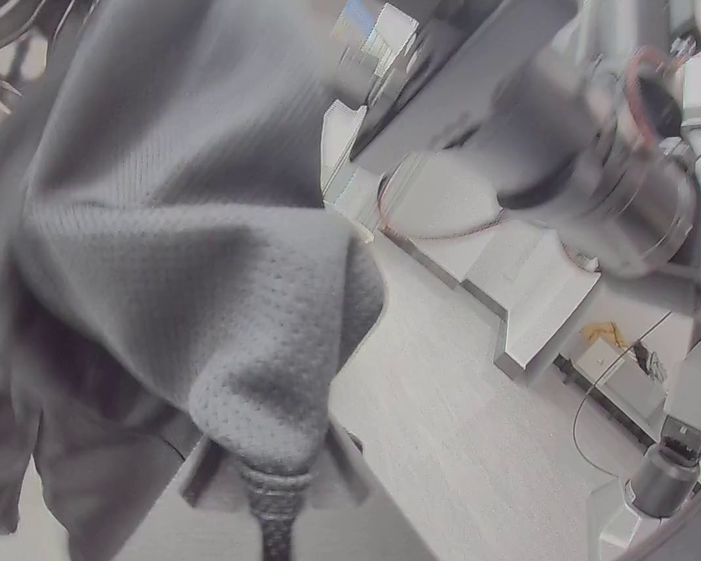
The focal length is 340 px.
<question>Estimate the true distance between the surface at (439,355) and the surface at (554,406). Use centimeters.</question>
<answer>Approximately 93 cm</answer>
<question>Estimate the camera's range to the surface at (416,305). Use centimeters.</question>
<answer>Approximately 184 cm</answer>
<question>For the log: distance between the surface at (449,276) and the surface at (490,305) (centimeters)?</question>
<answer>Approximately 46 cm</answer>
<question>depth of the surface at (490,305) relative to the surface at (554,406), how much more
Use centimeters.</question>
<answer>Approximately 72 cm</answer>
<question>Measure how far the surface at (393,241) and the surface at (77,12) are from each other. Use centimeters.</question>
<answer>Approximately 242 cm</answer>
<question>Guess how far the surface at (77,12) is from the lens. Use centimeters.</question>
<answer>Approximately 26 cm</answer>
